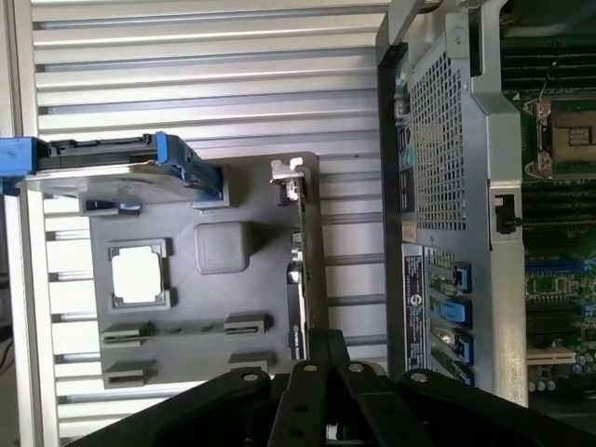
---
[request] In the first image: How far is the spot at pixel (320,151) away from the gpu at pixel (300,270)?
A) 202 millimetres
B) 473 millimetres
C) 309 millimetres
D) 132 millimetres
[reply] D) 132 millimetres
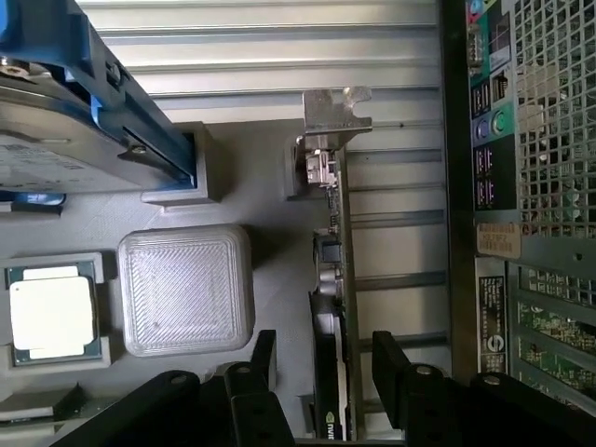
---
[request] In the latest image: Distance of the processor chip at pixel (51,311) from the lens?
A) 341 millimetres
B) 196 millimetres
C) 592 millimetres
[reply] B) 196 millimetres
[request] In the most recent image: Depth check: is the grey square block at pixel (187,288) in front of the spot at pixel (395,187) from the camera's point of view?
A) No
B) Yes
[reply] B) Yes
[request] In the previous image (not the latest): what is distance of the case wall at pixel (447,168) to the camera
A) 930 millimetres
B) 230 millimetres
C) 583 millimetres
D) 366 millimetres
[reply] B) 230 millimetres
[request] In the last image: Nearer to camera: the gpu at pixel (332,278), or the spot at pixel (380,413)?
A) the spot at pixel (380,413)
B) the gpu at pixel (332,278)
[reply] B) the gpu at pixel (332,278)
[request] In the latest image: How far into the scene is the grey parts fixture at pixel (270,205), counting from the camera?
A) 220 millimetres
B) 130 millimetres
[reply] A) 220 millimetres
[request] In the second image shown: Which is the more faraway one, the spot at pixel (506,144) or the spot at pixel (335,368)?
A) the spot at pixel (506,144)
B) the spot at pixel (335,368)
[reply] A) the spot at pixel (506,144)
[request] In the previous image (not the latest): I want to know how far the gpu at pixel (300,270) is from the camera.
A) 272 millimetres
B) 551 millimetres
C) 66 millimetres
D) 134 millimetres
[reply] A) 272 millimetres
